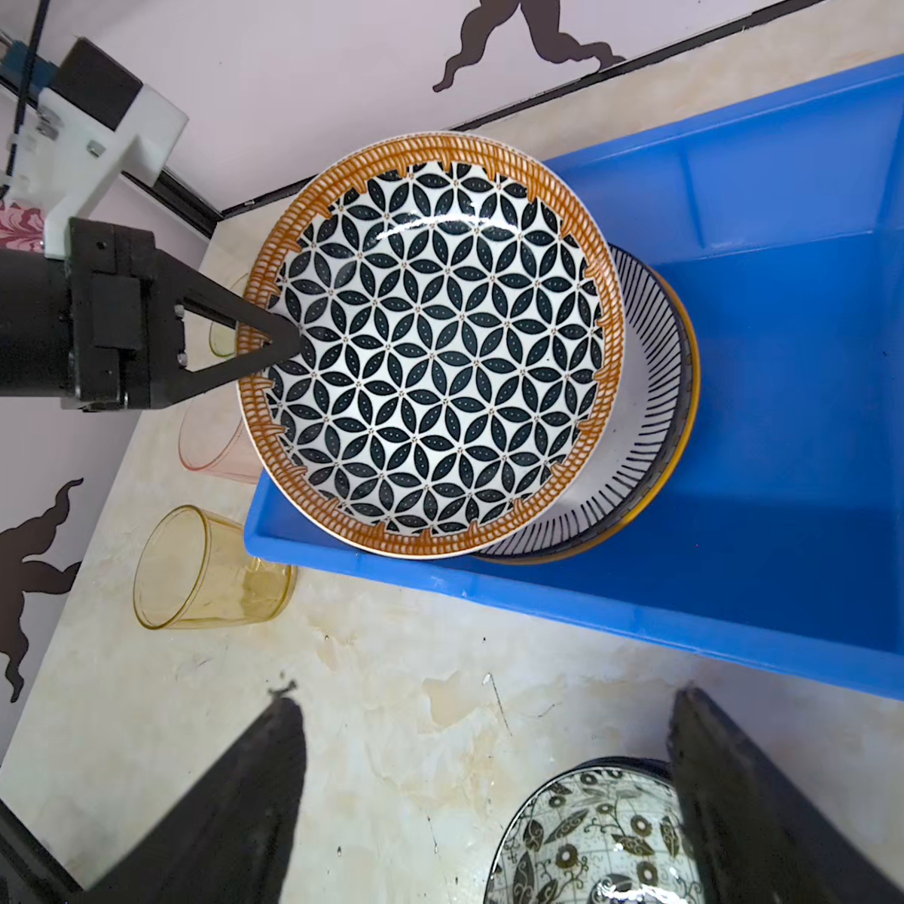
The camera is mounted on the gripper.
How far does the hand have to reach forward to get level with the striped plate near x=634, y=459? 0.177 m
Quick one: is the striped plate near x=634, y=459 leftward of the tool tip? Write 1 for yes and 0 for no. 0
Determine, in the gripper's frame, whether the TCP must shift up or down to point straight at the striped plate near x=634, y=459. down
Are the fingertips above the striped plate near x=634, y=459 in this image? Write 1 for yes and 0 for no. 0
